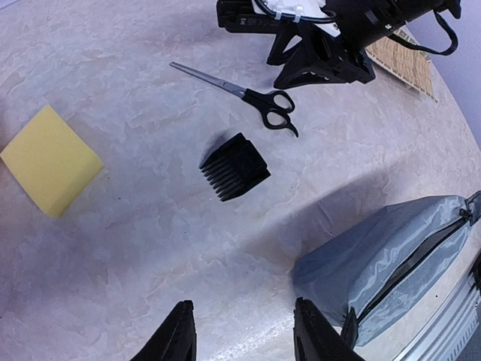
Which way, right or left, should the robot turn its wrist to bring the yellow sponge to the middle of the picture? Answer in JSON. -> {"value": "left"}
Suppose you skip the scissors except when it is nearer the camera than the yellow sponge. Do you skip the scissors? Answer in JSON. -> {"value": "yes"}
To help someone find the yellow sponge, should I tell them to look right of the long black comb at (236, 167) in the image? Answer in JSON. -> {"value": "no"}
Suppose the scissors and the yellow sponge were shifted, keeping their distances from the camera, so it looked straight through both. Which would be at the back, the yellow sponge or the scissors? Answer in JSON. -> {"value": "the scissors"}
